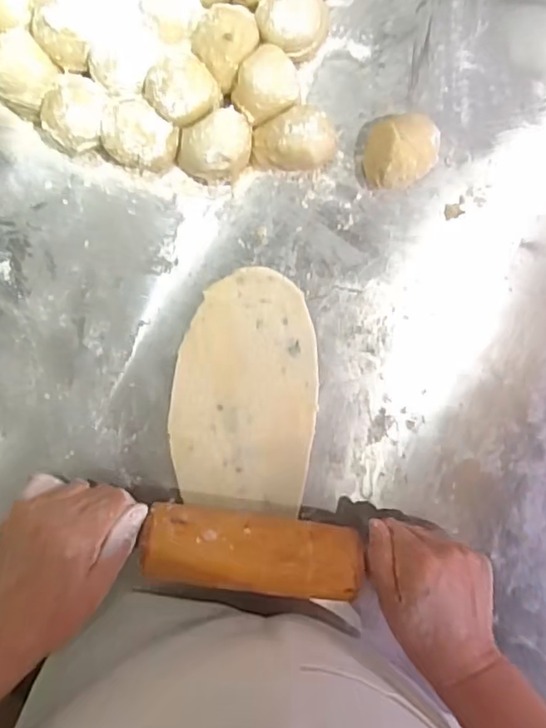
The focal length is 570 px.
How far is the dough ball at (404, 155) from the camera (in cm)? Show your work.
Edges: (359, 151), (439, 151)
Real size ≈ 6.4 cm
Size in pixels = 439 - 359 = 80 px
Distance from the camera = focal length * real size / size in pixels = 570 * 6.4 / 80 = 45.6 cm
